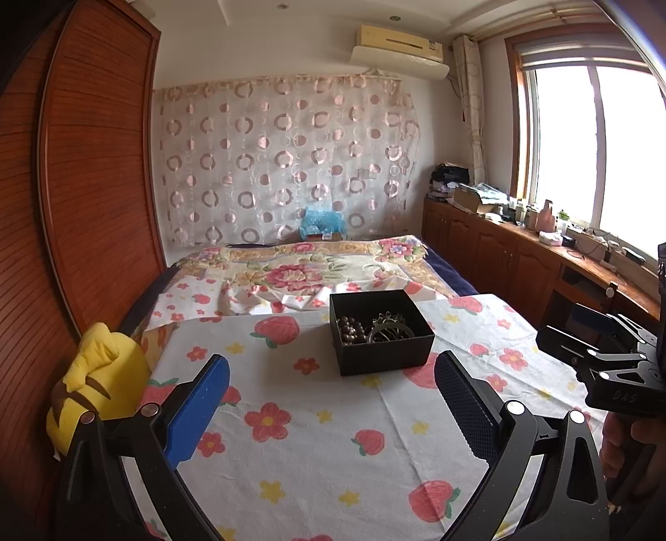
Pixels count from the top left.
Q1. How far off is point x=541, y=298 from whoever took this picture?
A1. Its depth is about 1.08 meters.

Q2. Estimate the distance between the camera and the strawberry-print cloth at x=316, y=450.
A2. The camera is 0.23 meters from the strawberry-print cloth at x=316, y=450.

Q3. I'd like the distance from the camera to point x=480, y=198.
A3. Point x=480, y=198 sits about 1.51 meters away.

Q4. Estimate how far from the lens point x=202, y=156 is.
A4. I'd say 1.72 meters.

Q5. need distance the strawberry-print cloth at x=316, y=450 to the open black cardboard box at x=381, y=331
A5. I get 0.21 meters.

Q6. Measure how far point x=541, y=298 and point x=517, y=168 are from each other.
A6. ~1.08 meters

